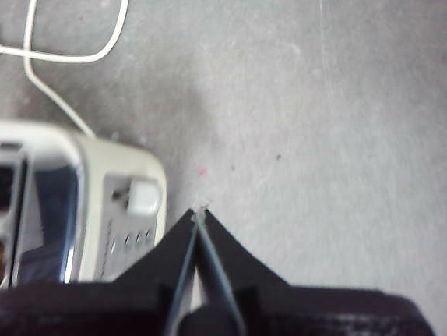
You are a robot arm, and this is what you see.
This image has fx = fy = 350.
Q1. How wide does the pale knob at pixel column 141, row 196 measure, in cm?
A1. 2.8cm

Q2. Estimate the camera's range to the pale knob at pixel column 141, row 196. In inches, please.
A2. 11.8in

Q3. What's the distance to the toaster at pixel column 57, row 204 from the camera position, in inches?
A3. 9.9in

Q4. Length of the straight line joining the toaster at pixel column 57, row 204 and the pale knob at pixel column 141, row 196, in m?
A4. 0.071m

